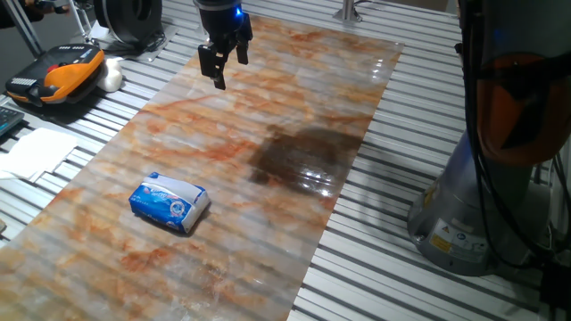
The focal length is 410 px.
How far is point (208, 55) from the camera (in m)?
0.728
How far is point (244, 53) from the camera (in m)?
0.842
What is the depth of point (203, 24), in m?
0.732
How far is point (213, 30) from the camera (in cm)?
72.5
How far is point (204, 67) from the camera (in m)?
0.755
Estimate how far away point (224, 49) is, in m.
0.758
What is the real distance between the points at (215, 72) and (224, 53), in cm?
4.0
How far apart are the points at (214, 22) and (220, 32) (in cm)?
2.0
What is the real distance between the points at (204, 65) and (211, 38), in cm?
5.0
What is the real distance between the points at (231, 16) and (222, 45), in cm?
6.2
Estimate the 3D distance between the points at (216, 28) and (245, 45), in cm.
11.3
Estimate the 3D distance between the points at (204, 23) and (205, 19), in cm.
1.3
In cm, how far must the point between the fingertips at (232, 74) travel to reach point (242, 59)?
4.4
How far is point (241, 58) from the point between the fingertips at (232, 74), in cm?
4.4
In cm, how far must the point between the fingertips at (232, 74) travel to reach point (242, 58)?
4.4
